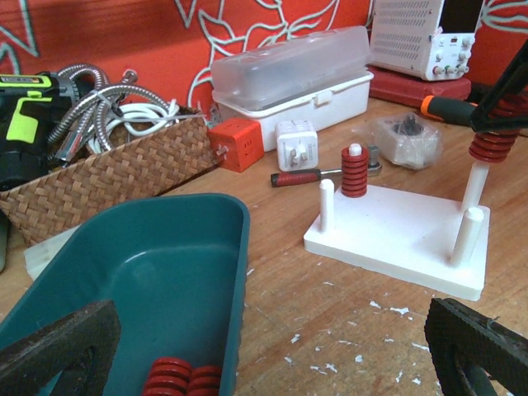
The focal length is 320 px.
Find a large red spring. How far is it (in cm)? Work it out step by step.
Position in the image: (355, 165)
Endpoints: (341, 172), (367, 172)
Size in pixels = 367 - 341 = 26 px
True size ~ 2.9 cm
Distance = focal length * true size / size in pixels = 320 * 2.9 / 26 = 35.7 cm
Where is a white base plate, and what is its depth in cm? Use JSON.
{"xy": [397, 234], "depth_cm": 31.4}
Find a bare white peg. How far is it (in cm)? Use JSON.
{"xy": [473, 216], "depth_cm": 23.8}
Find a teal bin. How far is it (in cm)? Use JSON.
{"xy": [163, 256], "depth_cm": 34.3}
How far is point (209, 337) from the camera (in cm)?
26.0
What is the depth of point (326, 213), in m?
0.311
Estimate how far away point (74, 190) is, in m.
0.372
